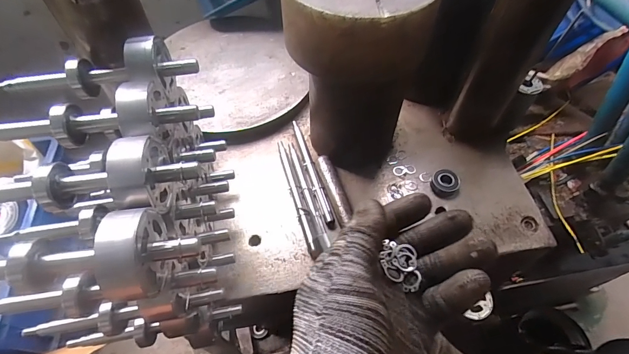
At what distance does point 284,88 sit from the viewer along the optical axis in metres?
0.514

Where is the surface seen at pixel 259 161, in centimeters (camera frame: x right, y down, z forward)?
(-7.4, -2.1, 46.6)

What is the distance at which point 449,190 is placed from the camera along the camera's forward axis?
0.435 meters

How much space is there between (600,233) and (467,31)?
0.360m

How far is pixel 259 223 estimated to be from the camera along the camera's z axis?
1.378ft

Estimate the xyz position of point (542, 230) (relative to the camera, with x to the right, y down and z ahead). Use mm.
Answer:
(268, 63, 412)

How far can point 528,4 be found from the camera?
0.333 metres

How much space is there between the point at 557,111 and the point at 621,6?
21.5 cm

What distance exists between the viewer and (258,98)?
0.505 meters

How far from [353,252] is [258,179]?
27.3cm

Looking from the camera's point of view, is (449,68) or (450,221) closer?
(450,221)

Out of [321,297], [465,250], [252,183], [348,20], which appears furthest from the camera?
[252,183]

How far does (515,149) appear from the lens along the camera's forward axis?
597mm

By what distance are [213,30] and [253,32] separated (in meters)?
0.072

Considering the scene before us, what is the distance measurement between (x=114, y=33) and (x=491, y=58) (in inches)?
14.82

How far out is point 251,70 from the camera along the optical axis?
536 millimetres

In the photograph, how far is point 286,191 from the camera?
437mm

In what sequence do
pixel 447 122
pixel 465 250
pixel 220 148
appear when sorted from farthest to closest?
1. pixel 447 122
2. pixel 220 148
3. pixel 465 250

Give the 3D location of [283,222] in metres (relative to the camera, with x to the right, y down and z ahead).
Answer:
(-0.037, 0.055, 0.418)

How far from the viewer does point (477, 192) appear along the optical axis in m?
0.439

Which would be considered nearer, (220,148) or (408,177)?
(220,148)

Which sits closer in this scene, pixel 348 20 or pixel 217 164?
pixel 348 20

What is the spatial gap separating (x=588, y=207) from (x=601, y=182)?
4.8cm
